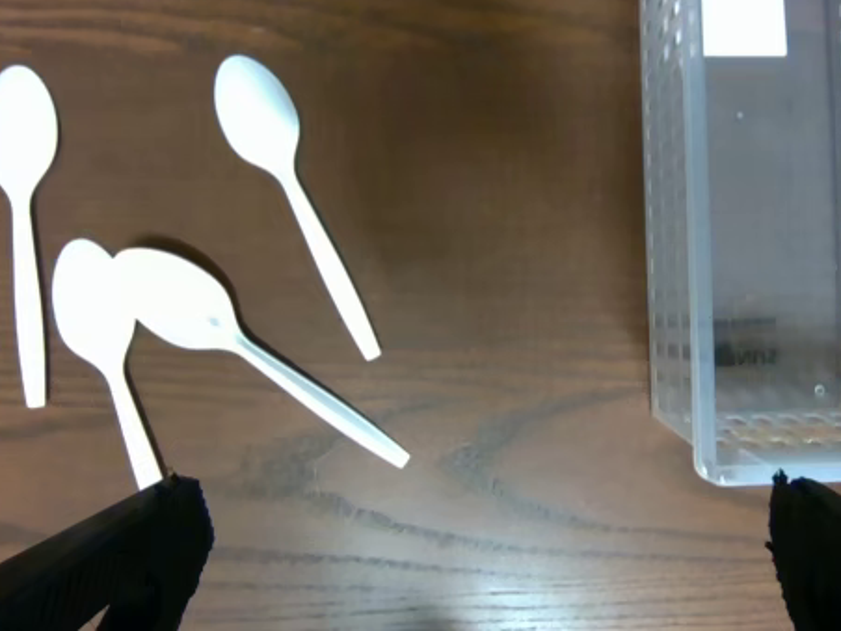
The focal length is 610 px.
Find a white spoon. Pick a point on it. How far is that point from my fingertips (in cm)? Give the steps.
Where the fingertips would meet: pixel (476, 510), depth ≈ 9.5 cm
White spoon: pixel (17, 118), depth ≈ 29.5 cm
Forward = object depth - fingertip depth = 29.5 - 9.5 = 20.0 cm
Right of the fingertips ≈ -22.9 cm
Down from the fingertips ≈ -12.2 cm
Distance = √(forward² + right² + down²) = √(20.0² + (-22.9)² + (-12.2)²) = 32.8 cm
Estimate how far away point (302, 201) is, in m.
0.302
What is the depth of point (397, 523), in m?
0.300
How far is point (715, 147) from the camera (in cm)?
31.6
